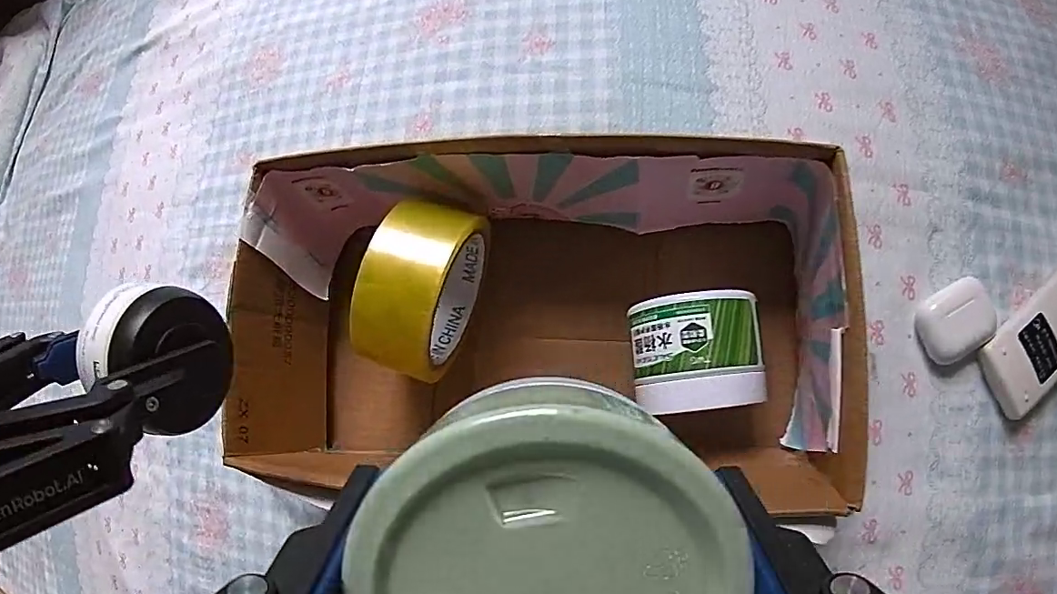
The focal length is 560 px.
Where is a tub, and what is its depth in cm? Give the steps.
Location: (692, 364)
Opposite edges: (633, 359), (761, 345)
Apparent size = √((761 − 633)² + (359 − 345)²) = 129 px
Physical size ≈ 6.2 cm
Distance = focal length × physical size / apparent size = 560 × 6.2 / 129 = 26.9 cm
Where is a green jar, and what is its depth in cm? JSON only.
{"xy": [546, 576], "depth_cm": 8.8}
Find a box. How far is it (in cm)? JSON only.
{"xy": [850, 296], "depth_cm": 21.5}
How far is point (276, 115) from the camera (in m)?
0.357
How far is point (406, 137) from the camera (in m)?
0.337
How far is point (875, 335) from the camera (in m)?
0.277
